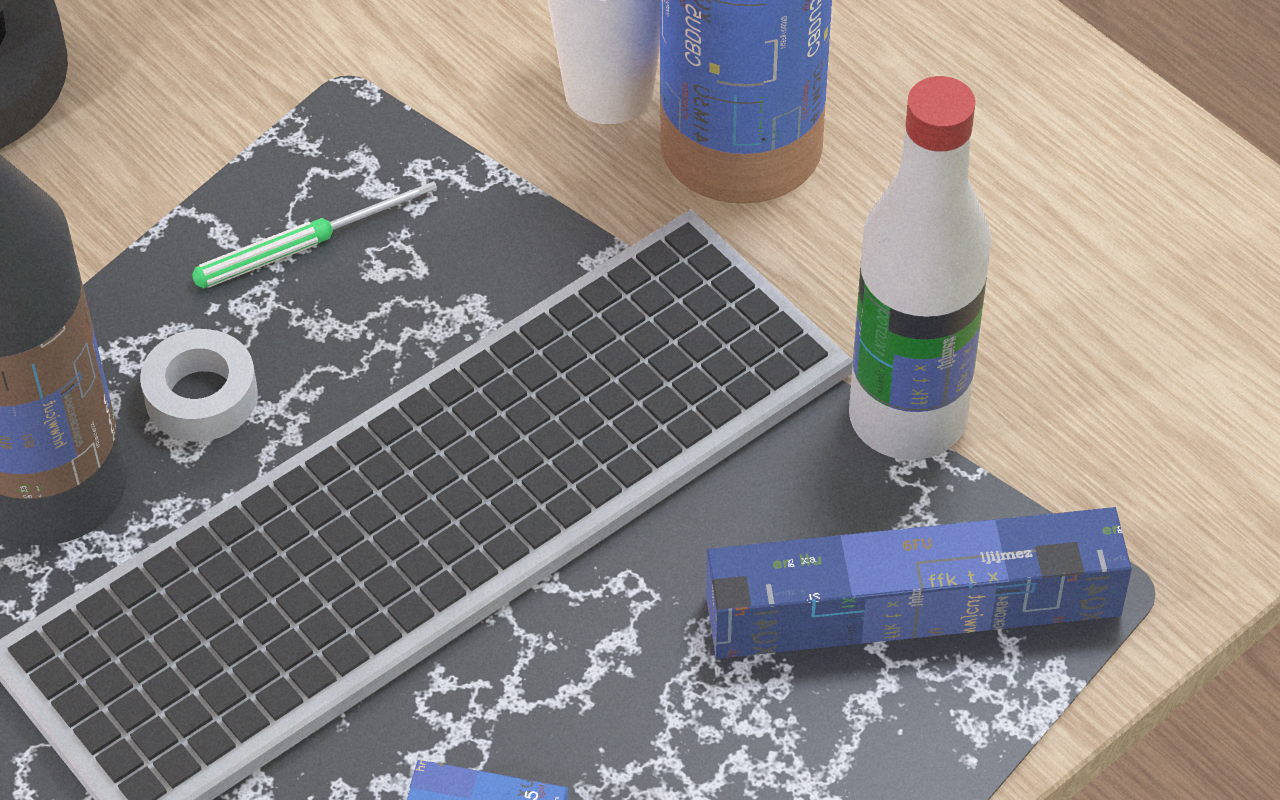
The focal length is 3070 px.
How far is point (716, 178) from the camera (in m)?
1.62
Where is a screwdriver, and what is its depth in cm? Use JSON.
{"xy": [287, 243], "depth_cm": 159.9}
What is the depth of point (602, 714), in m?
1.44
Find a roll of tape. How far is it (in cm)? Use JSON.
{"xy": [193, 359], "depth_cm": 155.4}
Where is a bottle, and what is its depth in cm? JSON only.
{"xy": [922, 285], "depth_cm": 141.7}
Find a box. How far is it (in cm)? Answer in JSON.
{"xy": [916, 582], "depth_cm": 143.2}
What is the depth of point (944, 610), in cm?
144.6
